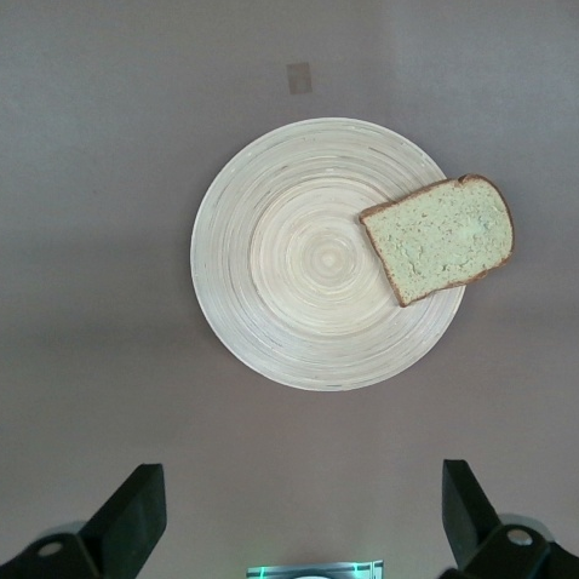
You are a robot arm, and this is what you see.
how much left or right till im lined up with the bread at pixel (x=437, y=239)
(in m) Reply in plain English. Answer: Around 0.117 m to the right.
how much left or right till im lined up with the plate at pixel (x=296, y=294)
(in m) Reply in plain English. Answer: Around 0.036 m to the left.
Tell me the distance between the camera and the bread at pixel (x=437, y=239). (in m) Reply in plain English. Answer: Roughly 0.493 m from the viewpoint.
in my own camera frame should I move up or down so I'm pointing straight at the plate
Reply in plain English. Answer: In the picture, up.
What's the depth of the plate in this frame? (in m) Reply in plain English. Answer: The plate sits about 0.546 m away.
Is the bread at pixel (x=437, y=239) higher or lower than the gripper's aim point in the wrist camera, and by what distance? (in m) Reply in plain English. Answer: I'd say 0.090 m up.
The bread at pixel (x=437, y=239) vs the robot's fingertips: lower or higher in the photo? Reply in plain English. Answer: The bread at pixel (x=437, y=239) is higher in the photo.
